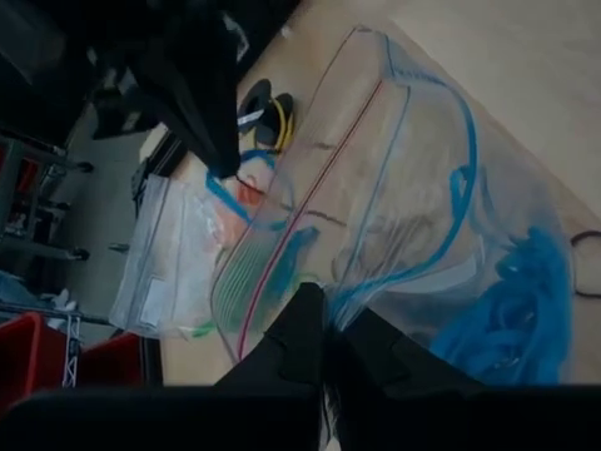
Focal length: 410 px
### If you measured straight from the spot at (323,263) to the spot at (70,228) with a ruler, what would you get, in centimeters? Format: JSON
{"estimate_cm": 404.5}

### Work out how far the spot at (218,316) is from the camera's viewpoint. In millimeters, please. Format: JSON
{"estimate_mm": 414}

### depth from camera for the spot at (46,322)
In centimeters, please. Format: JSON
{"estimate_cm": 115.7}

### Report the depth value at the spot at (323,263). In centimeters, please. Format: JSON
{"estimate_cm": 37.2}

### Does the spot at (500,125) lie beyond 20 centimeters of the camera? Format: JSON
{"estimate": true}

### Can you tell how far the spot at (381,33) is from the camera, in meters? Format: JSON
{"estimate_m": 0.405}

